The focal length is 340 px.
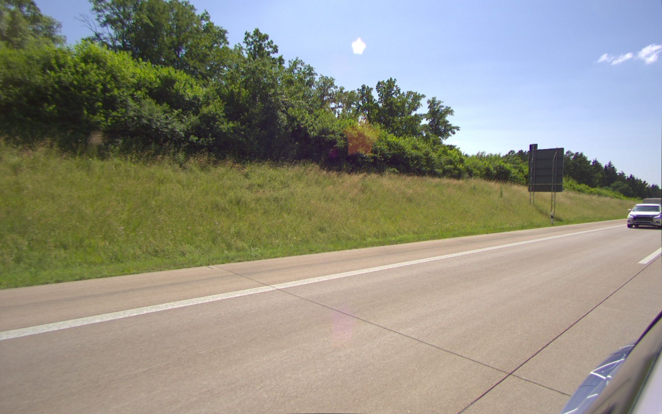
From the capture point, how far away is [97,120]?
576 inches

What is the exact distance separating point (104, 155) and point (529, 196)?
132 ft

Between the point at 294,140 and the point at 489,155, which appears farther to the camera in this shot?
the point at 489,155

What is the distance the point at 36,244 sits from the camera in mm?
8878

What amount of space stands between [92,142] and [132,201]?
4365 mm

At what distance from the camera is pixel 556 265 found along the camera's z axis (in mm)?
8298

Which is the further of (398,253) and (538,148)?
(538,148)

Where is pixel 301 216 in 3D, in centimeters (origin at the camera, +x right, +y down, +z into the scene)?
(-113, 56, 1549)

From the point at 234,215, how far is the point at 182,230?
2466 mm

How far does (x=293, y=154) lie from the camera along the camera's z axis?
71.9ft

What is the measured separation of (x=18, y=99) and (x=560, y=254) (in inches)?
799

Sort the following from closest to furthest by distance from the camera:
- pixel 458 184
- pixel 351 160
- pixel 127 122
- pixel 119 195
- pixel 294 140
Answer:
pixel 119 195 < pixel 127 122 < pixel 294 140 < pixel 351 160 < pixel 458 184

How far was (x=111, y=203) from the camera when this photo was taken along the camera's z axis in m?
10.9

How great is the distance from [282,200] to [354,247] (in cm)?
553

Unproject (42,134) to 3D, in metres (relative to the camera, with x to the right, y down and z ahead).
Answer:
(-11.24, -2.61, 13.53)

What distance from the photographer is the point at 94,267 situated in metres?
8.08

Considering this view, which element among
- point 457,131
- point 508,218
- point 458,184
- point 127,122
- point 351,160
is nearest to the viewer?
point 127,122

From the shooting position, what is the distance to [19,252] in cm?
854

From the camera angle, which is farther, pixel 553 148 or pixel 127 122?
pixel 553 148

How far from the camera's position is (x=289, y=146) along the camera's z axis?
22.1 m

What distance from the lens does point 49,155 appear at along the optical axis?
12792mm

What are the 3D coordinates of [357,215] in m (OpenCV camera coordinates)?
(1.58, 0.62, 17.66)

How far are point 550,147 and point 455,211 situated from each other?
20.0m
